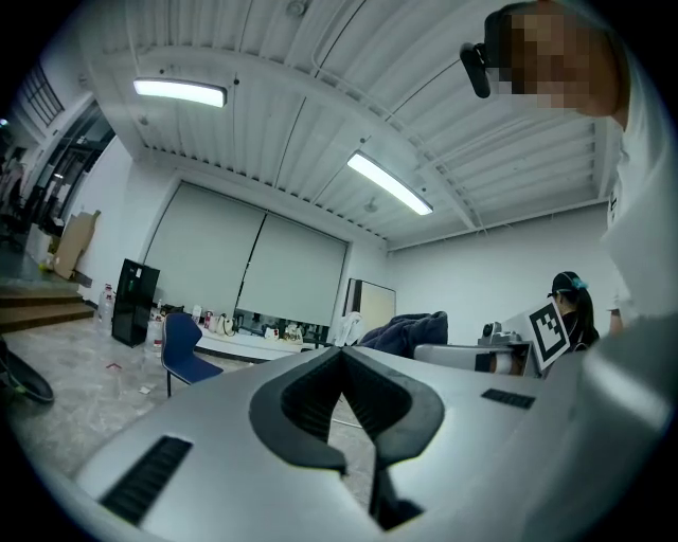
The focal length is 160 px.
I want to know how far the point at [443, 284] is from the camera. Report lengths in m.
Roughly 2.48 m
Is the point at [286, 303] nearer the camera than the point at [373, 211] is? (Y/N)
N
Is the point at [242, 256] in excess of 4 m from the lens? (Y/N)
N
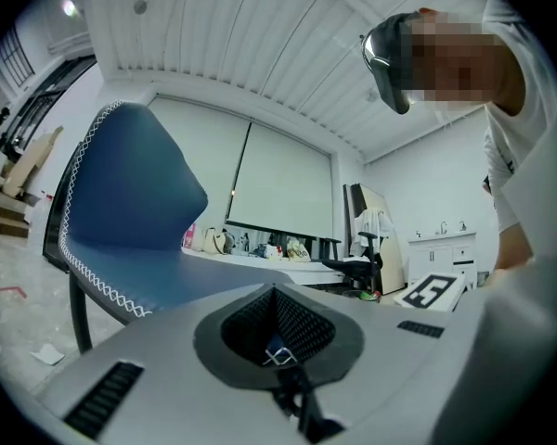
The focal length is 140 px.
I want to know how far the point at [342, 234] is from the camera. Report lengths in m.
Roughly 2.29 m
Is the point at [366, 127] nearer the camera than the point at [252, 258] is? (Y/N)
N
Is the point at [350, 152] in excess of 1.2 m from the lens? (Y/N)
Y
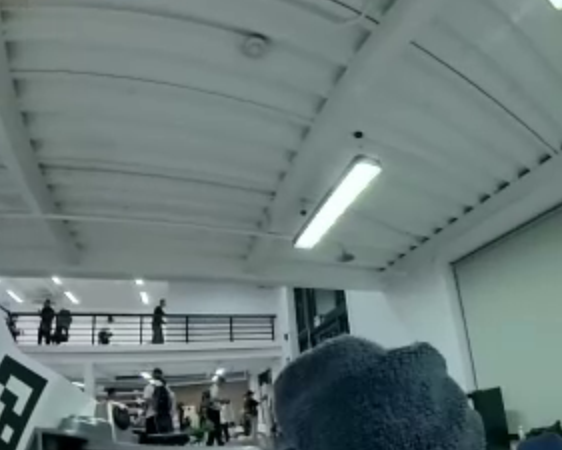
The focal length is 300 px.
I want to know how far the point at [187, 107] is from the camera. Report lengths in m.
Roughly 2.03 m
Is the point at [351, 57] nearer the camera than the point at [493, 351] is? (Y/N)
Y
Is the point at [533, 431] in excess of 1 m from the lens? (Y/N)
Y
